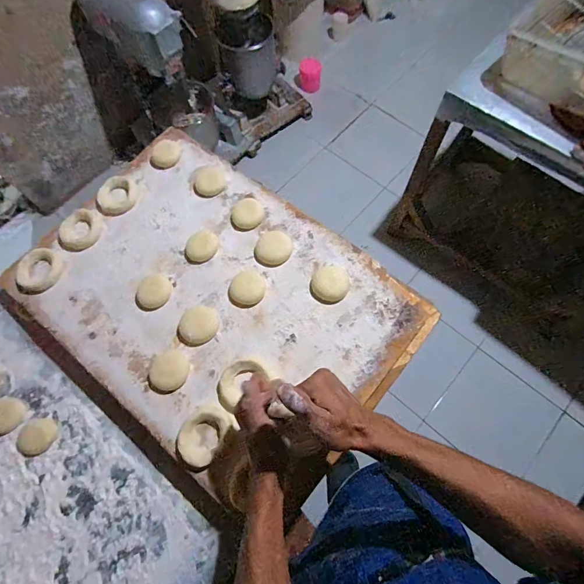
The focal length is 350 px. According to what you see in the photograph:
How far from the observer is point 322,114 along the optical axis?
6.636 ft

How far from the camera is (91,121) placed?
1.721m

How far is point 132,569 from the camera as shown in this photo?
0.458 meters

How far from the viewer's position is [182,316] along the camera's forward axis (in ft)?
1.775

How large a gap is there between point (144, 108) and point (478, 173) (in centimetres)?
146.6

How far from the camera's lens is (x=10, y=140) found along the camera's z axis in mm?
1597

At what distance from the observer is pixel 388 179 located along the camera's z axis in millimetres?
1695

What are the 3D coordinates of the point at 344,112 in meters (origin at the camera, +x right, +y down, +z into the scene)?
(0.301, -0.993, 2.007)

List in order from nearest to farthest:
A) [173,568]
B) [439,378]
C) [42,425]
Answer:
[173,568]
[42,425]
[439,378]

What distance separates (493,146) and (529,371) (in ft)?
2.993

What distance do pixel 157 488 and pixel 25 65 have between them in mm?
1801

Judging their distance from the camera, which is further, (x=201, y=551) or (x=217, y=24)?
(x=217, y=24)

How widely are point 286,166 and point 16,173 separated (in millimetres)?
1259

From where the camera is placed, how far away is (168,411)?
48.8cm

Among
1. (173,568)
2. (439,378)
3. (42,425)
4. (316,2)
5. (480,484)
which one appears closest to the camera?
(480,484)

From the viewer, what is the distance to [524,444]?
1.432 meters

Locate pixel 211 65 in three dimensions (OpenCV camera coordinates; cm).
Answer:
(-35.9, -100.8, 164.7)

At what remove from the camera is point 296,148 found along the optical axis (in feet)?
6.406

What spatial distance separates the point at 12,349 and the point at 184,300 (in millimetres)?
309

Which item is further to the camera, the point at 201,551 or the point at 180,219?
the point at 180,219

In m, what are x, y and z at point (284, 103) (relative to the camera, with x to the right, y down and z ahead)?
(-0.035, -0.973, 1.889)

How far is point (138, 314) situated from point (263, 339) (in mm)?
204
